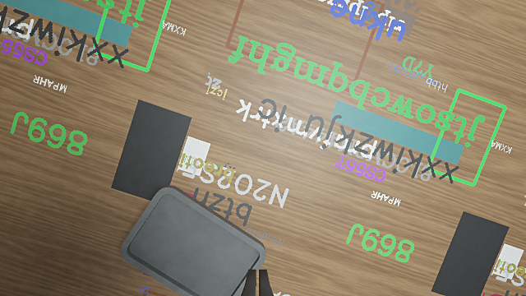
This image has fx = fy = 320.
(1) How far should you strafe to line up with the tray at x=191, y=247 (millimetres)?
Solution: Left: 76 mm
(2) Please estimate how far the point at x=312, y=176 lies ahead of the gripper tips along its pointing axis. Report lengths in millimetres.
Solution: 223 mm
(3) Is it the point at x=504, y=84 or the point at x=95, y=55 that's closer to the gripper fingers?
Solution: The point at x=95, y=55
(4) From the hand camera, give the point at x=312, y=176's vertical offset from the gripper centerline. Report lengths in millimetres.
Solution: Up: 3 mm
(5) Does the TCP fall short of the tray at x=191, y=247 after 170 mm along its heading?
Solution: Yes
